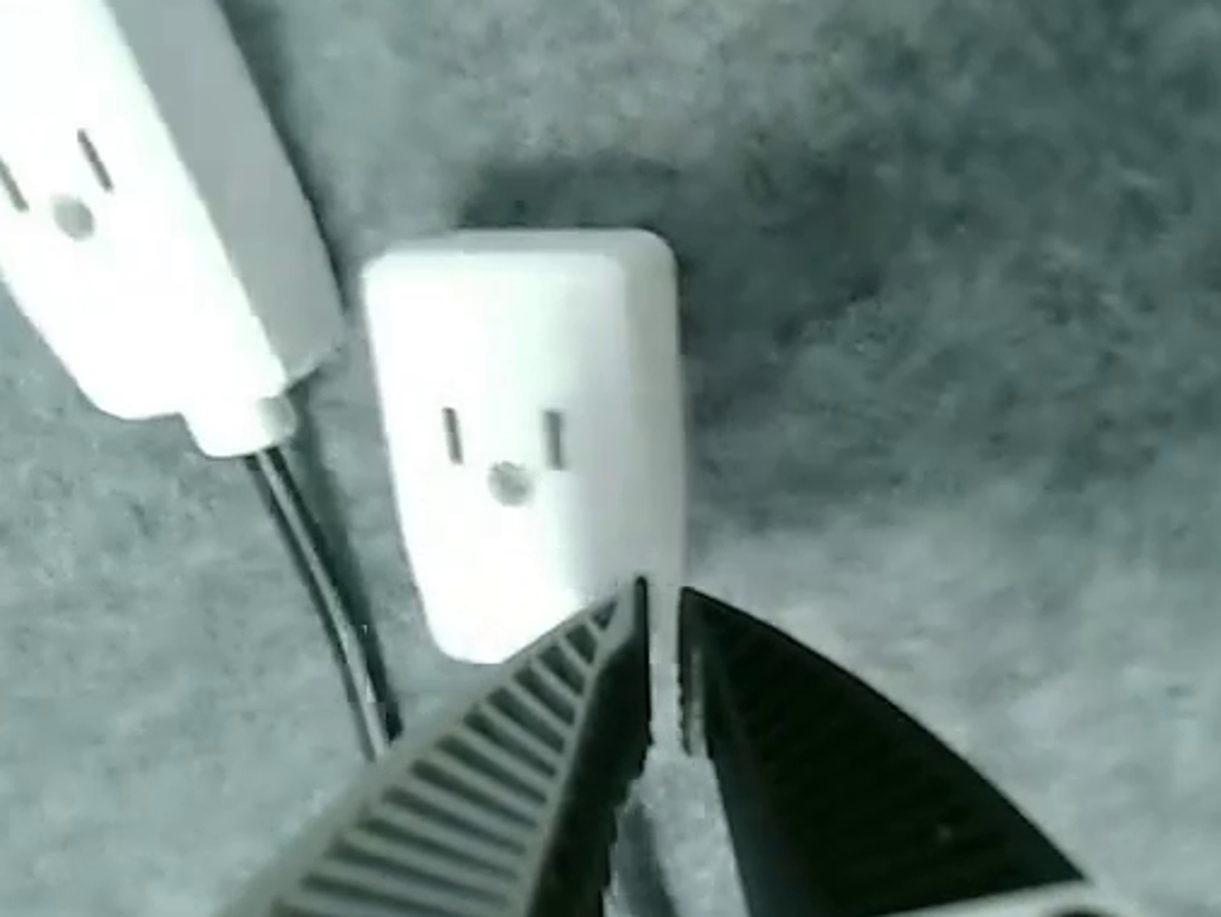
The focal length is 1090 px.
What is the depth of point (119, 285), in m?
0.148
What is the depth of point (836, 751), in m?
0.098
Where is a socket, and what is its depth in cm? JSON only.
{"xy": [527, 433], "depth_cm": 13.8}
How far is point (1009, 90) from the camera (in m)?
0.134
